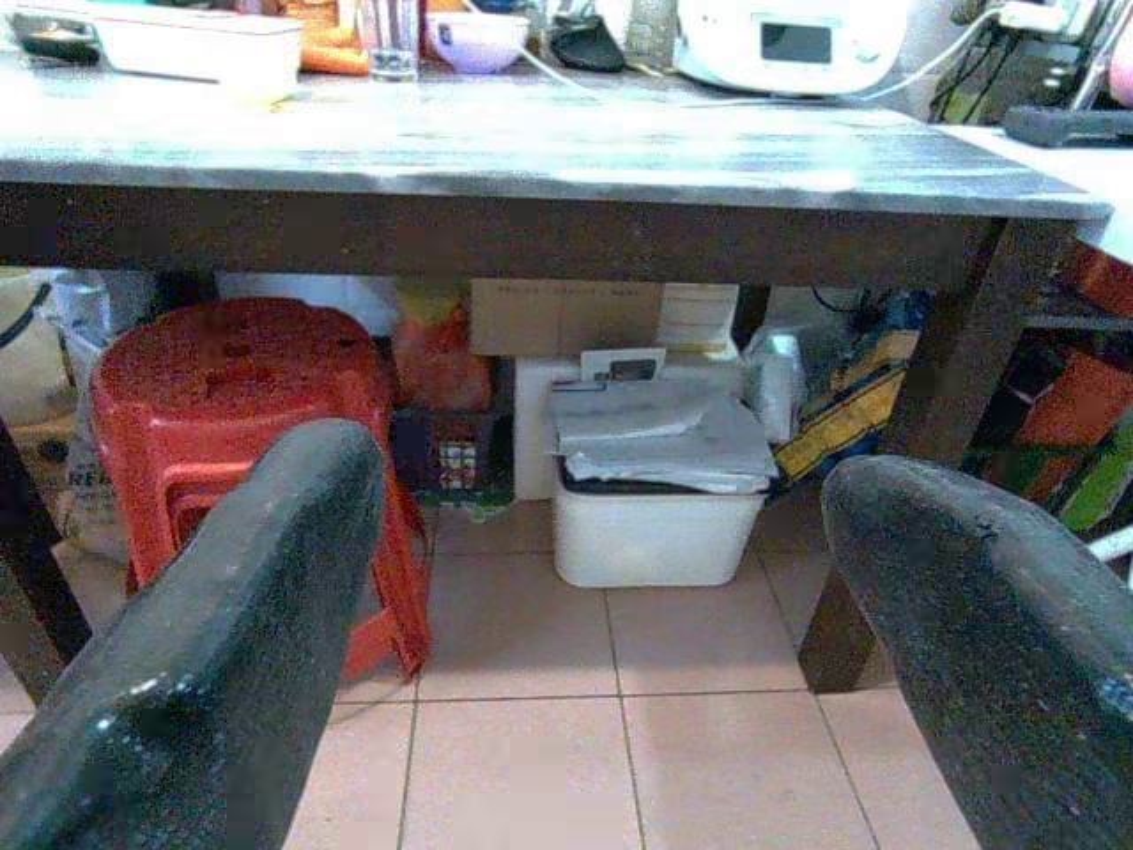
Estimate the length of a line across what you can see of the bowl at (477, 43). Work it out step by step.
Actual size ≈ 11.9 cm
Edge pixels: (431, 43), (523, 43)
Size in pixels = 523 - 431 = 92 px
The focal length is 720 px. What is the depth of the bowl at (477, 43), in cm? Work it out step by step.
Depth = focal length · actual size / size in pixels = 720 · 11.9 / 92 = 93.1 cm
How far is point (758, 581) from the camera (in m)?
1.184
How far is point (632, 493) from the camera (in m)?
1.020
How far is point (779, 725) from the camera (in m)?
0.966
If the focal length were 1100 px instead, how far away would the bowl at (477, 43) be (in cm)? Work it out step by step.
Depth = focal length · actual size / size in pixels = 1100 · 11.9 / 92 = 142.3 cm
